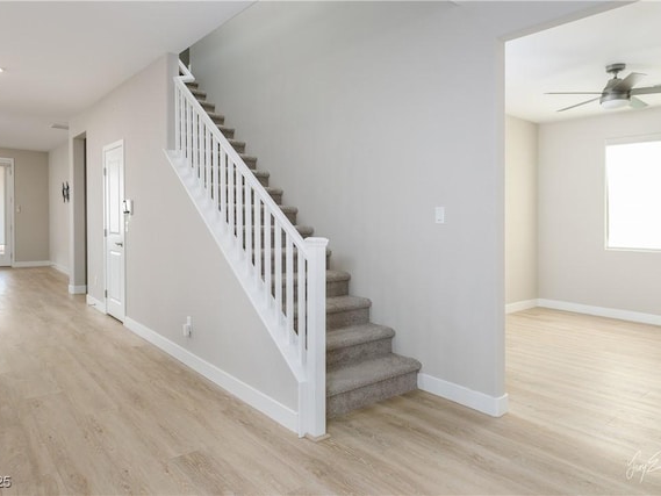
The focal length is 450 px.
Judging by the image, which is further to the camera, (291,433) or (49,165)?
(49,165)

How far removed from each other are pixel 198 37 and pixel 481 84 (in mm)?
2368

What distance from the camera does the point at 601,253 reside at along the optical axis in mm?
6040

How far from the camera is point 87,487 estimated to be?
6.52 feet

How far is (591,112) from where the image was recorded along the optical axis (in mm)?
5806

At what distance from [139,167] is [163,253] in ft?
3.45

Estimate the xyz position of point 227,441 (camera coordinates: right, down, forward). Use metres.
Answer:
(-0.56, 1.06, 2.44)

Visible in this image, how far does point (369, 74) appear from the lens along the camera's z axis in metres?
3.62

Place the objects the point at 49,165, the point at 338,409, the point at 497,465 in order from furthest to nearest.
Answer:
the point at 49,165 → the point at 338,409 → the point at 497,465

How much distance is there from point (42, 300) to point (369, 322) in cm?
522

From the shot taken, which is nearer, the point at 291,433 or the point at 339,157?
the point at 291,433

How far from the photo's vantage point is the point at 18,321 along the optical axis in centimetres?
507

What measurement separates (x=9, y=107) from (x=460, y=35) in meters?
6.01

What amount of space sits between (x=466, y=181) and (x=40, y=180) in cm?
1063

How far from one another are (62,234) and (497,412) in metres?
9.76

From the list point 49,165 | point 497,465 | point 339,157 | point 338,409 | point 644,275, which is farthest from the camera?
point 49,165

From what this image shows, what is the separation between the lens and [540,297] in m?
6.61

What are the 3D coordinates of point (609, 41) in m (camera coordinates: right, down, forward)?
(2.26, -1.68, 3.73)

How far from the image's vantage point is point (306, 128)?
14.1 feet

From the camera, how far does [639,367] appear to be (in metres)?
3.86

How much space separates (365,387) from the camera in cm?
296

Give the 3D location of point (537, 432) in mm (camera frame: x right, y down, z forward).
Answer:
(1185, 1060, 2621)

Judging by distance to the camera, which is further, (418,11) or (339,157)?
(339,157)
